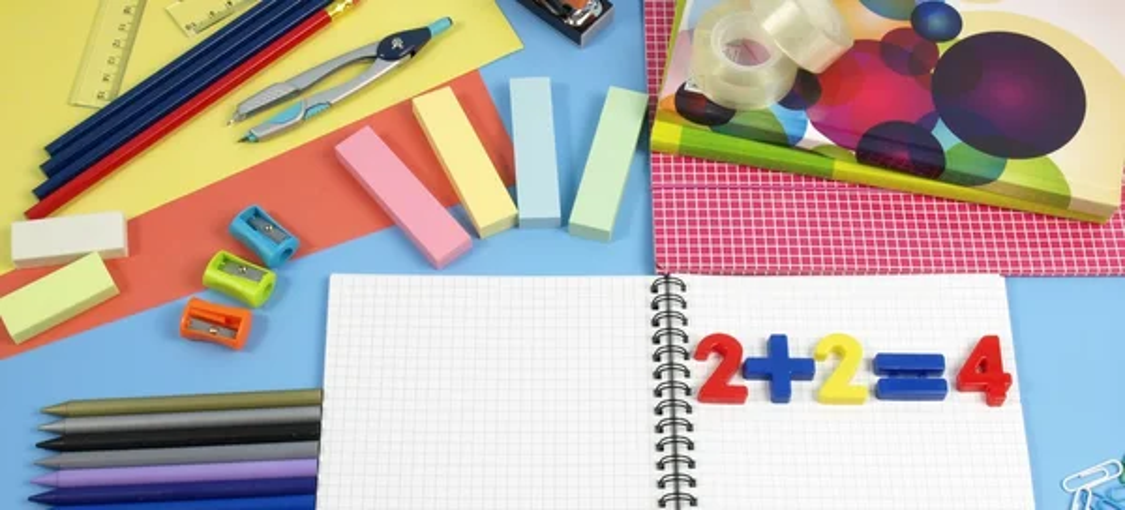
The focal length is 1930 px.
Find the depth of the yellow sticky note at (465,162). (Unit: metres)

0.638

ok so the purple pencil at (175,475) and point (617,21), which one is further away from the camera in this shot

point (617,21)

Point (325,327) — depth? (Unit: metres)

0.618

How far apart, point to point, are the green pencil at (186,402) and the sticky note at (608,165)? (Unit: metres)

0.157

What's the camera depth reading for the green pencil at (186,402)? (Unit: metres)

0.600

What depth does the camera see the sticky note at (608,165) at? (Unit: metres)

0.639

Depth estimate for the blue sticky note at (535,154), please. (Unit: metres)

0.640

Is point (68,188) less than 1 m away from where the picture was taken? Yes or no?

yes

